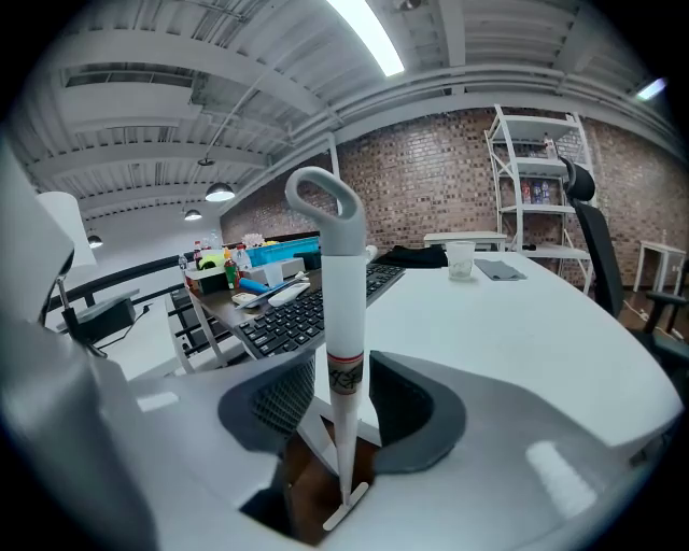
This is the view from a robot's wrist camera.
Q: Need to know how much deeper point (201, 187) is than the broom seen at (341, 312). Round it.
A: Around 3.3 meters deeper.
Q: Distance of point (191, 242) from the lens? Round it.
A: It's roughly 3.8 meters from the lens.
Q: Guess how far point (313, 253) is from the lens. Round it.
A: Close to 0.7 meters.
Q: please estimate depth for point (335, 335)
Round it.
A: Estimated at 0.1 meters.
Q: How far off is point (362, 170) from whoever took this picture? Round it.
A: It's about 2.2 meters away.
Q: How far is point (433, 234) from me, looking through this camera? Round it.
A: Approximately 1.8 meters.
